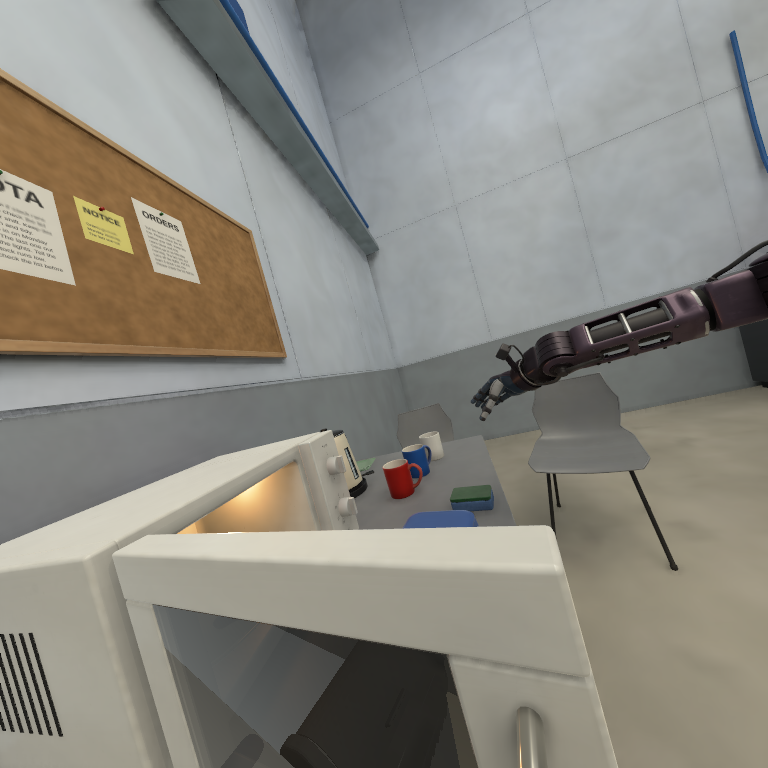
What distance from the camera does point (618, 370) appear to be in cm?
314.5

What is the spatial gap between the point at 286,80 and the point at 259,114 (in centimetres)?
135.7

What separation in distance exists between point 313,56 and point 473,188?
283.7cm

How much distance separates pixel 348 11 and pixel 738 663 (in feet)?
20.823

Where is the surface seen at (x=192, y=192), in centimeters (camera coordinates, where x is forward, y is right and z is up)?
(98.5, -67.5, 67.5)

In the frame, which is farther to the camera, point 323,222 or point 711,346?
point 711,346

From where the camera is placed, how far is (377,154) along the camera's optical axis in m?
3.592

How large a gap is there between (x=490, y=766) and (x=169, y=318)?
3.255 feet

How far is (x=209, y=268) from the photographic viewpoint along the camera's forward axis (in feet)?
3.208

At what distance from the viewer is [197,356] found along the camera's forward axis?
2.768ft

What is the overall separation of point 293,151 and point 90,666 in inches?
98.45

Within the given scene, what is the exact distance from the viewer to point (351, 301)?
255.0 cm

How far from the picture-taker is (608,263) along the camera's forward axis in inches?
121.53

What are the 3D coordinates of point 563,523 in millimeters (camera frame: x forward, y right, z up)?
(1623, 1043, -810)

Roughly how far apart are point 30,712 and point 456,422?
3.583 m

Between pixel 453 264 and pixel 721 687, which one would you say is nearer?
pixel 721 687

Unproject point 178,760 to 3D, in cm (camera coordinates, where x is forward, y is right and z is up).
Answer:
(23.9, -17.6, -32.2)

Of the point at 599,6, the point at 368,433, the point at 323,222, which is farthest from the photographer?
the point at 599,6

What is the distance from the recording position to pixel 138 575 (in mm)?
227

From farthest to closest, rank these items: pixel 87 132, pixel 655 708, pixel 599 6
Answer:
pixel 599 6
pixel 655 708
pixel 87 132

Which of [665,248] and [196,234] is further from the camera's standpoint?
[665,248]

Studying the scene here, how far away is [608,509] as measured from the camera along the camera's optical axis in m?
1.636

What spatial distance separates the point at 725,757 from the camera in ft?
2.178
